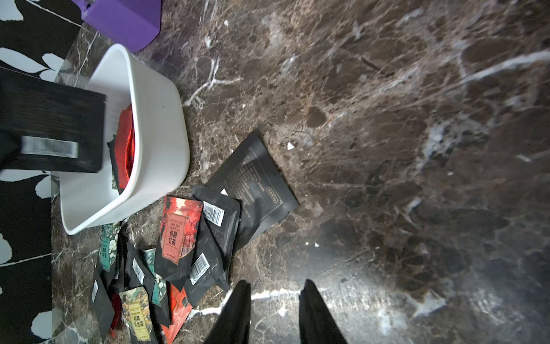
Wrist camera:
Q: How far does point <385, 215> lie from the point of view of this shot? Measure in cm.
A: The depth is 12.8 centimetres.
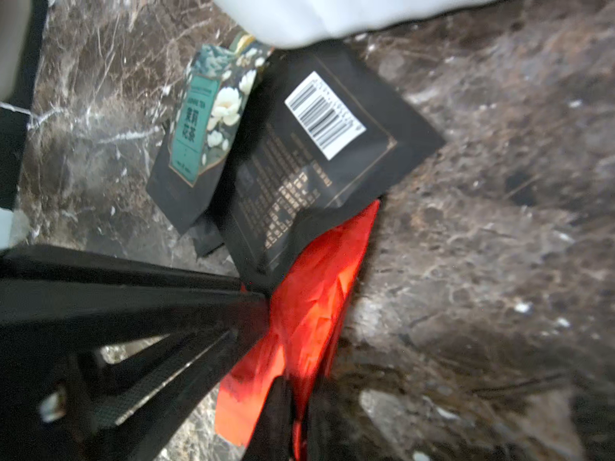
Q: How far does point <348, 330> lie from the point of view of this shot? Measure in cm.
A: The depth is 9.6 centimetres.
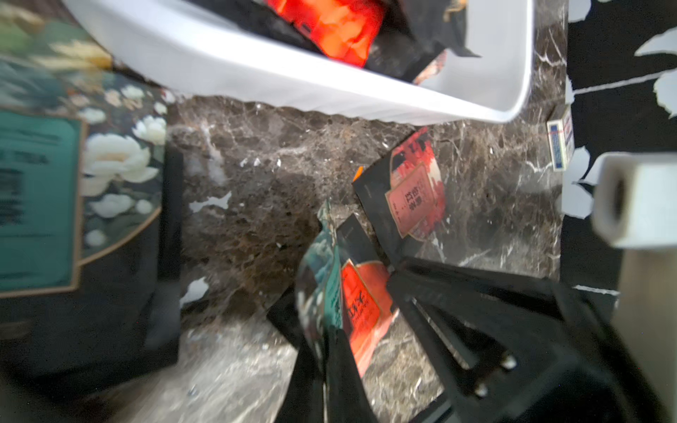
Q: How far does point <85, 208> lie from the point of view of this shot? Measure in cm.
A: The depth is 7.5 centimetres.
